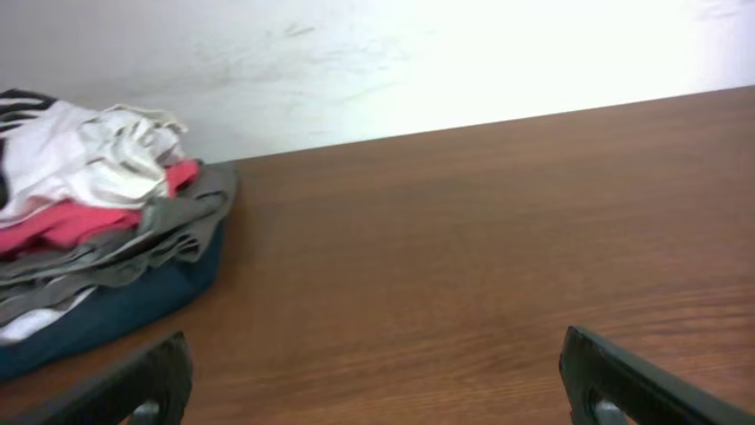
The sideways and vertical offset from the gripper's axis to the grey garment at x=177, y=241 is 6.7 inches to the left and 3.6 inches down.
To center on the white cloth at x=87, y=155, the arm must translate left.
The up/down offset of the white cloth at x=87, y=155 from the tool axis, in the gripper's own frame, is 1.2 inches down.
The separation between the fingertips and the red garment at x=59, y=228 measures 13.1 inches.
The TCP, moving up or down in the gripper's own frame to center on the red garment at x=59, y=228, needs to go 2.9 inches down.
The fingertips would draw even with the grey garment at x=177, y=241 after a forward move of 8.2 inches.
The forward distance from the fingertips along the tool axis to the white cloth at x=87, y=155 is 10.0 inches.
